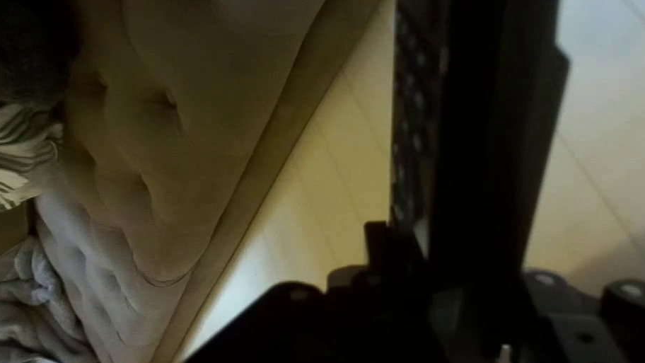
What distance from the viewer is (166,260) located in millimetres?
757

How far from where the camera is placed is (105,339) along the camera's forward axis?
1.11m

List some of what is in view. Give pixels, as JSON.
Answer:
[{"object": "black remote", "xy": [427, 95]}]

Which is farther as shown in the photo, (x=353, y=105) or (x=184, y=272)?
(x=184, y=272)

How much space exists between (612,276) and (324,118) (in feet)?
1.12

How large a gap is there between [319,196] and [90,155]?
1.187 ft

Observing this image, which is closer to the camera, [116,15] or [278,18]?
[278,18]

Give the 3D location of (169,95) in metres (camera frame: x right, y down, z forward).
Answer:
(-0.165, -0.092, 0.568)

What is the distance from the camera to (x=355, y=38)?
1.669 feet

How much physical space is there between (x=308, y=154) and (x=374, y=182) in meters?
0.12

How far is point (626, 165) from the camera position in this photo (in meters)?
0.32

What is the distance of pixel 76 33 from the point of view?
0.60 m

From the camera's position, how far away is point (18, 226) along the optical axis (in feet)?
3.46

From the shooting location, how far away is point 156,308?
2.919 feet

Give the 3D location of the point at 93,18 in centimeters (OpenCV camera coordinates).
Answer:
(-24.8, -17.7, 57.6)

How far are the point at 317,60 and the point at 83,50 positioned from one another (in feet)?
0.96

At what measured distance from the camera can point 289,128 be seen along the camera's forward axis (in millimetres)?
603

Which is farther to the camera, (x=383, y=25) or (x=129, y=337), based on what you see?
(x=129, y=337)
